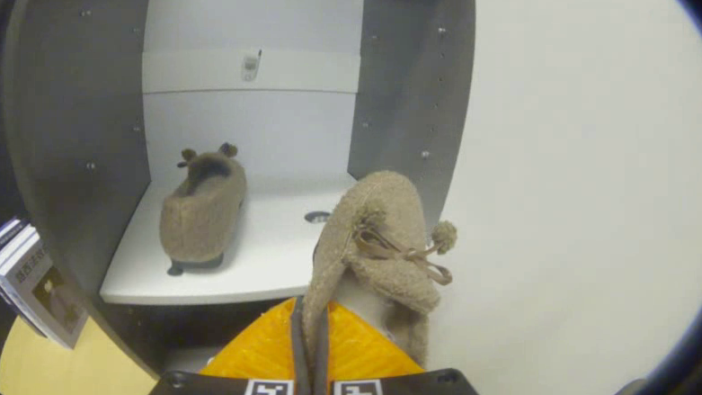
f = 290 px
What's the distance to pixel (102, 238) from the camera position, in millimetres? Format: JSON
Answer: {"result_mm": 204}
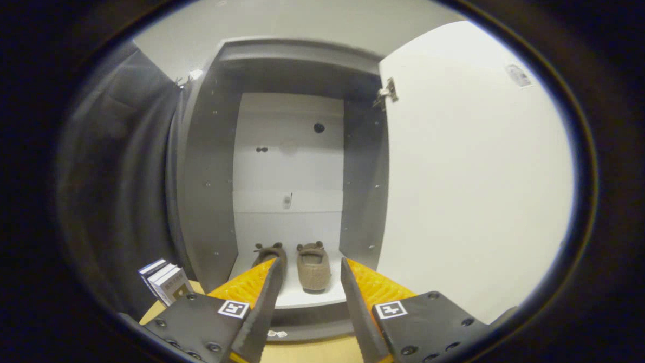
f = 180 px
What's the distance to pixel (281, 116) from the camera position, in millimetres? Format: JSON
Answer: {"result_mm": 547}
